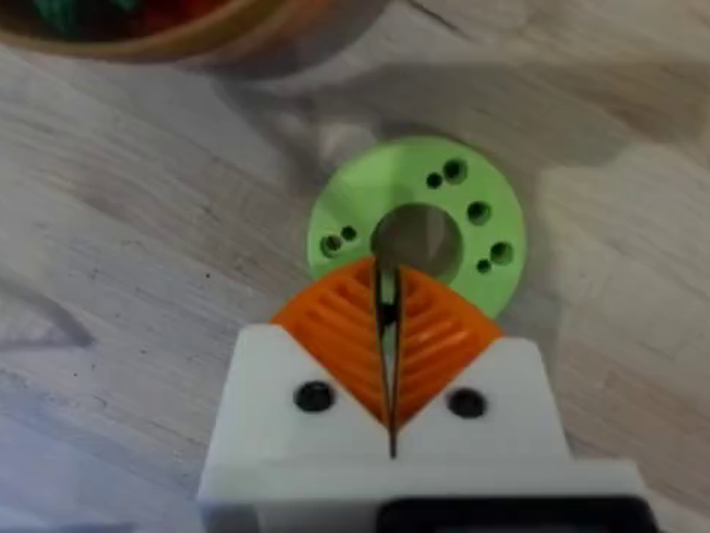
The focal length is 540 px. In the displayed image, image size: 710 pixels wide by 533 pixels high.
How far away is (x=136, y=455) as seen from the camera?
0.26m

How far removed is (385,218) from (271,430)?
4.76 inches

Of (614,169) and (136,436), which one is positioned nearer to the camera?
(614,169)

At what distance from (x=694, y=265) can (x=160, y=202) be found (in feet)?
0.77

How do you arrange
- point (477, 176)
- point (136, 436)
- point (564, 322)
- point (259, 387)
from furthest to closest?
point (136, 436)
point (564, 322)
point (477, 176)
point (259, 387)

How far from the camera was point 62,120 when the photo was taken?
9.26 inches

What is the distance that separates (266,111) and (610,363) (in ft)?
0.62

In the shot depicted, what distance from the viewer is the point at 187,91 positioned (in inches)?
9.04

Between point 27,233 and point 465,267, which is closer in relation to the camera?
point 465,267

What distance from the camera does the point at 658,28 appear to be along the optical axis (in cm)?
21.2

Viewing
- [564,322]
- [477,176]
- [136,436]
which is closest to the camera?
[477,176]

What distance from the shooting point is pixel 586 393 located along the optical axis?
24.4cm

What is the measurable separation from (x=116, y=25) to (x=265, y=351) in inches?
5.87

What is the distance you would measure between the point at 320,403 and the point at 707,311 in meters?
0.19

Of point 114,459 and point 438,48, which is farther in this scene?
point 114,459

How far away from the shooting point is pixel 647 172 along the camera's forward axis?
0.22 m

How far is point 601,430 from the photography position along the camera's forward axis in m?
0.25

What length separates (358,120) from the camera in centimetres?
22.8

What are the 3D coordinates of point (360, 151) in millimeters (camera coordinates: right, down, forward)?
(2, -49, 230)

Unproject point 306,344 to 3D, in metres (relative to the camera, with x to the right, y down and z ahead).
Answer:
(-0.014, 0.023, 0.164)

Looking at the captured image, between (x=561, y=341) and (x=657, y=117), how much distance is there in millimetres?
104

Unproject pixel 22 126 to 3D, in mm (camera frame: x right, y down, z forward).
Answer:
(-141, -60, 237)

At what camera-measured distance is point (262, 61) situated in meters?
0.23
